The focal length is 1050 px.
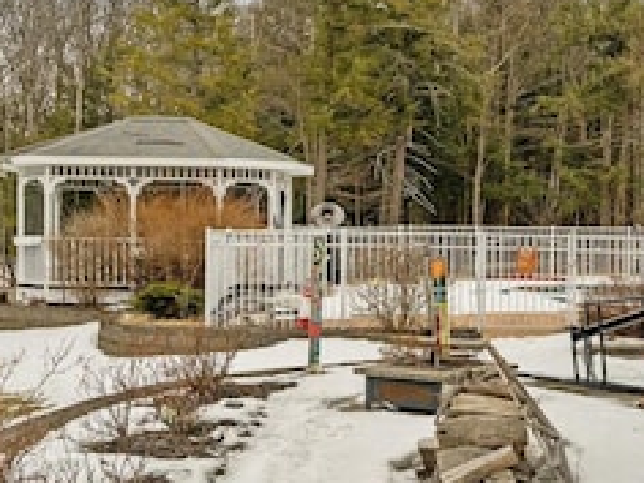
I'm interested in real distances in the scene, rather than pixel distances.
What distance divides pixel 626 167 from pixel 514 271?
1393cm

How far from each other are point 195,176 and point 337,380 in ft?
29.0

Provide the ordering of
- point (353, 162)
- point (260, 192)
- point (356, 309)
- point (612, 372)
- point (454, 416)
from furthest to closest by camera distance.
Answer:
point (353, 162)
point (260, 192)
point (356, 309)
point (612, 372)
point (454, 416)

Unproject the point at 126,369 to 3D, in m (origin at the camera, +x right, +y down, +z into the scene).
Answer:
(-1.88, 1.26, 10.63)

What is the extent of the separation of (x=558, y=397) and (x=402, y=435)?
2.05 m

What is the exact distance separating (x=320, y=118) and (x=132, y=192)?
29.5ft

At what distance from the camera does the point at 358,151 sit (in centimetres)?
2665

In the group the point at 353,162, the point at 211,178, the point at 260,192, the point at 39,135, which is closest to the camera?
the point at 211,178

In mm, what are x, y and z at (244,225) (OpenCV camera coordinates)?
(-1136, -251, 16148)

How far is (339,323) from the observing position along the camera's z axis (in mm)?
13173

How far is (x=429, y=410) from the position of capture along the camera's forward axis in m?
7.59

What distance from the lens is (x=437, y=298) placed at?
9942 millimetres

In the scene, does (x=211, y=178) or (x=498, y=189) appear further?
(x=498, y=189)

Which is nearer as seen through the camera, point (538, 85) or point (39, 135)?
point (538, 85)

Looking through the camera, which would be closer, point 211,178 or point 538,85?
point 211,178

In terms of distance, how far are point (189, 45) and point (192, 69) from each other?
2.38 ft

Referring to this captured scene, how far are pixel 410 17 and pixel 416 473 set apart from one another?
20615 mm

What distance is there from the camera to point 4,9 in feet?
109

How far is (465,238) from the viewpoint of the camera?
13665mm

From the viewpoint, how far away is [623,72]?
2523cm

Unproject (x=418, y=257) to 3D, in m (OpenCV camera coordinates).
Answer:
(1.26, 0.21, 13.38)

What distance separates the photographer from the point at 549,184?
27.0m

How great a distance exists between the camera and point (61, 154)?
17.5m
